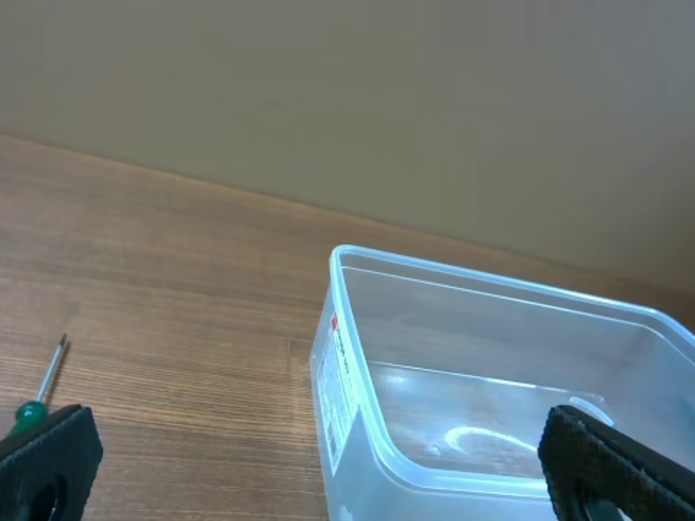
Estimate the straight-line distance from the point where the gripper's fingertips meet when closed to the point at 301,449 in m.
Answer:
0.218

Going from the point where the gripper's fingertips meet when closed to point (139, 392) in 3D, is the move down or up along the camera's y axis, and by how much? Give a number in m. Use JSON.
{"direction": "down", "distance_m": 0.050}

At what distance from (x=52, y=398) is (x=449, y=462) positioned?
257 millimetres

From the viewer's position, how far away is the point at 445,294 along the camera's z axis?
367 mm

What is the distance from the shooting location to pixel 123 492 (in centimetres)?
23.5

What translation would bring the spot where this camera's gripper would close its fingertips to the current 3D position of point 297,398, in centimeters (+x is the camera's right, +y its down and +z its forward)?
(-3.0, 6.3, 23.4)

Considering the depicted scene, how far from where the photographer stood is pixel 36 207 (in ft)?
1.380

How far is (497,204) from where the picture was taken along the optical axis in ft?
2.208

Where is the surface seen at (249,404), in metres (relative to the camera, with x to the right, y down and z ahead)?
(-0.066, 0.096, 0.311)

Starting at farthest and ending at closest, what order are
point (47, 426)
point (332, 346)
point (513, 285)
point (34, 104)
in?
point (34, 104) > point (513, 285) > point (332, 346) > point (47, 426)

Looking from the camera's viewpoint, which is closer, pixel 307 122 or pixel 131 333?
pixel 131 333

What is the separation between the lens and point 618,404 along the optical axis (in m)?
0.435

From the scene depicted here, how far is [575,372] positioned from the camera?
1.418ft

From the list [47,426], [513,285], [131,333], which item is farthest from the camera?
[513,285]

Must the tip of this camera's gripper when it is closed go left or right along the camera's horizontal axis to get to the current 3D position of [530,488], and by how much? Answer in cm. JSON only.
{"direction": "right", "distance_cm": 8.5}

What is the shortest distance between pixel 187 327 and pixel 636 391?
1.276 ft

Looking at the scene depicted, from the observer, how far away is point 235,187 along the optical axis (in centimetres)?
59.8

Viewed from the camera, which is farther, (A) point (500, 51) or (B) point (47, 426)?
(A) point (500, 51)

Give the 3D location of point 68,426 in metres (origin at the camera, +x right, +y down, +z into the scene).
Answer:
(-0.051, 0.030, 0.082)

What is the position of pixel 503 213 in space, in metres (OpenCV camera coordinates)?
(0.221, -0.067, 0.682)

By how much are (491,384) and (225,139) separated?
40.3cm

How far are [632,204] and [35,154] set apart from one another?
31.15 inches

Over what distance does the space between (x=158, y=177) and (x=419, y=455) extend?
16.87 inches

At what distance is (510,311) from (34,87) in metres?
0.546

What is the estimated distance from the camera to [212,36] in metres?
0.506

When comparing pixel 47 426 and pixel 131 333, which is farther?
pixel 131 333

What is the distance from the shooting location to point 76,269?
0.367 metres
